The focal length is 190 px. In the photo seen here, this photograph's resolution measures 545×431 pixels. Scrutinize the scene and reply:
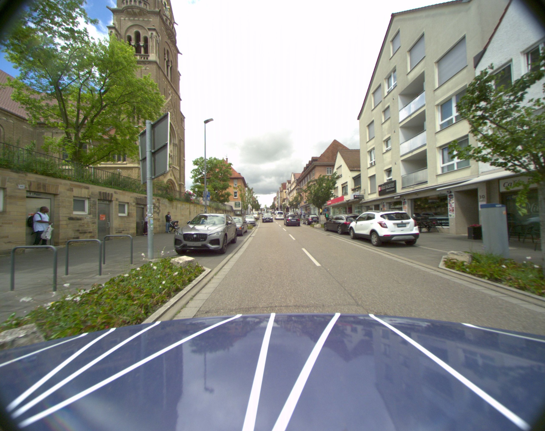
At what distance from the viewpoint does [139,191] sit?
1418 centimetres

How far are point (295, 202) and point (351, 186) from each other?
47.1 feet

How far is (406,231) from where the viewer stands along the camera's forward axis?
8.02 metres

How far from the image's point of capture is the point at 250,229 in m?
19.8

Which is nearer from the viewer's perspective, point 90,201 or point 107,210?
point 90,201

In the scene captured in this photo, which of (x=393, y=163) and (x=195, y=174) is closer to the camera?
(x=393, y=163)

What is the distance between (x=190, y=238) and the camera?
6961 mm

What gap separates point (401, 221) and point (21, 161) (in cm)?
1585

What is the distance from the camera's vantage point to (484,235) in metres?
5.84

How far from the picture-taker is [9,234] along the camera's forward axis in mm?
7096

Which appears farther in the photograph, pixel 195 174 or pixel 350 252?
pixel 195 174

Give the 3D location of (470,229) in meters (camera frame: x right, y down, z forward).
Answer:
(9.68, 0.58, 9.40)

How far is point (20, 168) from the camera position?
744cm

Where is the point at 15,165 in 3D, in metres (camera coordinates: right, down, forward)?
(-10.27, -2.07, 7.62)

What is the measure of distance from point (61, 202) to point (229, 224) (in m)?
7.77

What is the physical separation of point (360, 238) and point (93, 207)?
15067 millimetres

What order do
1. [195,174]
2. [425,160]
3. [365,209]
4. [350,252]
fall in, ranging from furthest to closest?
[195,174], [365,209], [425,160], [350,252]

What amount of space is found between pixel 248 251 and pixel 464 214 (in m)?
12.5

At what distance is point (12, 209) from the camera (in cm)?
717

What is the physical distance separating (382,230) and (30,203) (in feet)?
48.9

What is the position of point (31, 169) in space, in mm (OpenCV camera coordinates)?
(-9982, -1956, 7878)

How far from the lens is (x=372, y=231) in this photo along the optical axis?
891 centimetres

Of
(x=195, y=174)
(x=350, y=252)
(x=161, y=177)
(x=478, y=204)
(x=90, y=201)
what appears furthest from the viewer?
(x=195, y=174)
